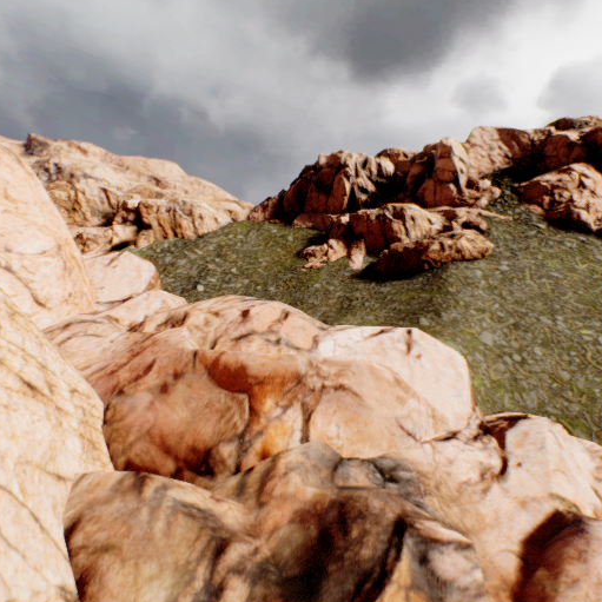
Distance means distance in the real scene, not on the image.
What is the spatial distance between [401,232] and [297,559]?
141 feet

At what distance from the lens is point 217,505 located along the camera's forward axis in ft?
20.6

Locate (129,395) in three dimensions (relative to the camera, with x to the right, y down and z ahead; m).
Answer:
(-4.26, 2.32, 9.23)

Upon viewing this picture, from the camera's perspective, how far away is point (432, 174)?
5160cm

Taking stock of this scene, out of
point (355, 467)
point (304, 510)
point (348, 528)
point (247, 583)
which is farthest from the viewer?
point (355, 467)

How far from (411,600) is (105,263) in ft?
64.8

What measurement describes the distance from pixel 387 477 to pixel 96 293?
51.7 feet

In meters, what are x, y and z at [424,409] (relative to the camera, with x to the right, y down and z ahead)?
(3.34, 2.94, 10.38)

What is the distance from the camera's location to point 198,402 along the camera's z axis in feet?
27.4

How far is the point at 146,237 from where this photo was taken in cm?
5276

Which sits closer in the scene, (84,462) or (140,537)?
(140,537)

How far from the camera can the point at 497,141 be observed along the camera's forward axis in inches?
2144

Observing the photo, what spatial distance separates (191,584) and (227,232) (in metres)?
53.0

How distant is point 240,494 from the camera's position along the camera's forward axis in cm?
693

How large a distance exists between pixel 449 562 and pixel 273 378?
4.37 meters

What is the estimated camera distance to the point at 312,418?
8.46 meters

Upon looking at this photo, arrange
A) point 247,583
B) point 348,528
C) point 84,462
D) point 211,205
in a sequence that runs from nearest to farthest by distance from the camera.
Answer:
point 247,583
point 348,528
point 84,462
point 211,205

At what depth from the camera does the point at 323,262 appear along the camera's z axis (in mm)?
45516

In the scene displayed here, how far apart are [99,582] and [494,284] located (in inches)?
1409

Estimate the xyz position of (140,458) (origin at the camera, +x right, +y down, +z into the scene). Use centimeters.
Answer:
(-341, 335, 797)

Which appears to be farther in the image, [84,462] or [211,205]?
[211,205]

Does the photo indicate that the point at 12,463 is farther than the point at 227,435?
No

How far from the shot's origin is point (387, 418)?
946 cm
